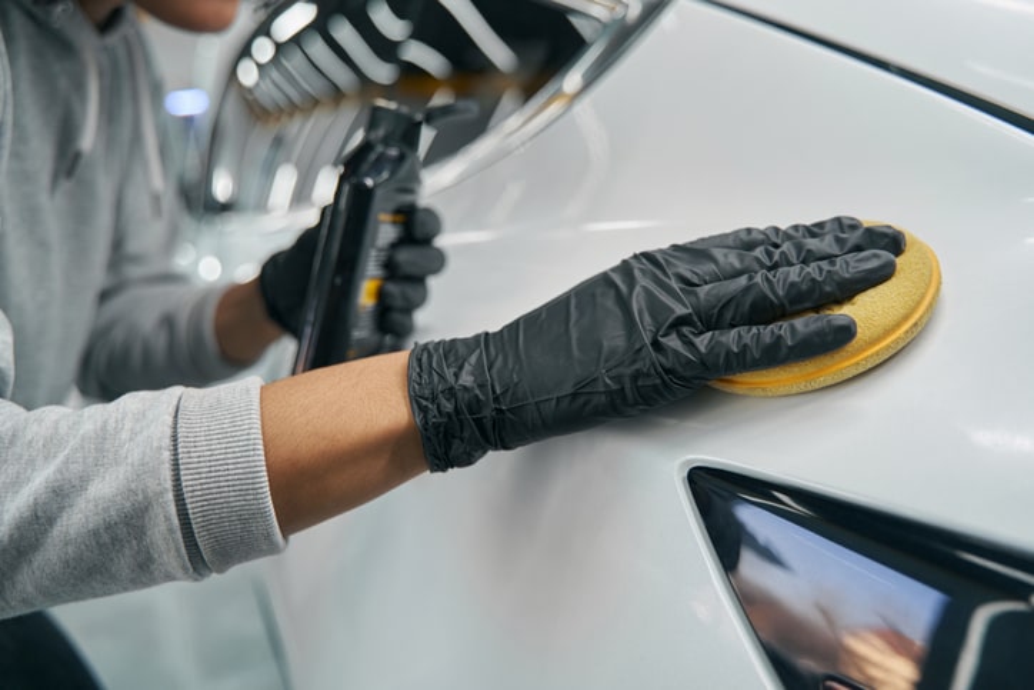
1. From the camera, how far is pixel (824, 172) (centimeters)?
52.6 cm
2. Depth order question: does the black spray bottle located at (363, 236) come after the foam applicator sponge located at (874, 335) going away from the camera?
yep
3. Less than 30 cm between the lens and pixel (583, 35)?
nope
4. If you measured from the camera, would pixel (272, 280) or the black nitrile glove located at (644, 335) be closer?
the black nitrile glove located at (644, 335)
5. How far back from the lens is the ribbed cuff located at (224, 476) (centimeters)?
46.7 cm
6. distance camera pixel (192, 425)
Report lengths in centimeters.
47.3 cm
